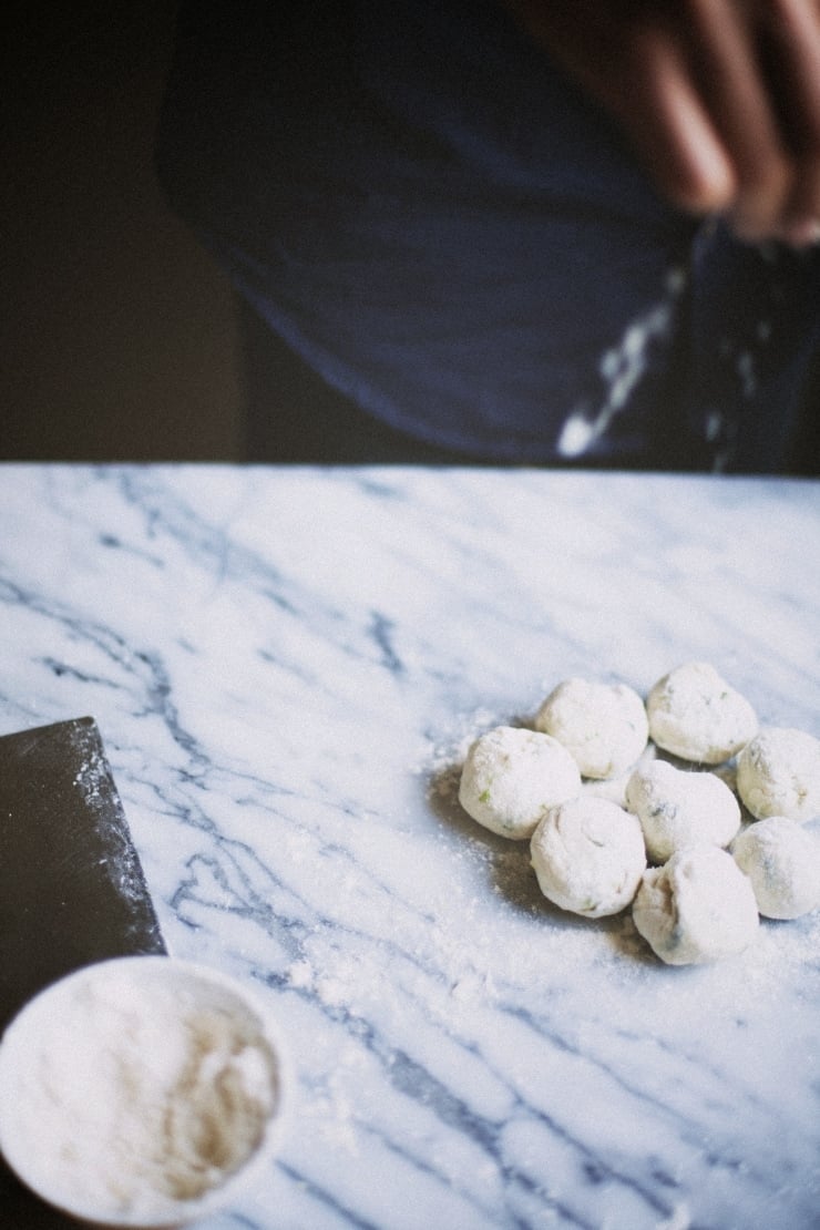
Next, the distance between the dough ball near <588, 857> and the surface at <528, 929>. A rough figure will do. 37 millimetres
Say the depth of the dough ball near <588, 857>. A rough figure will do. 530 millimetres
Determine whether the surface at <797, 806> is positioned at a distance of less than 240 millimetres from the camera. no
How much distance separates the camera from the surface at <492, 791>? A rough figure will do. 561 millimetres
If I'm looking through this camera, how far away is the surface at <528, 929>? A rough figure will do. 541 millimetres
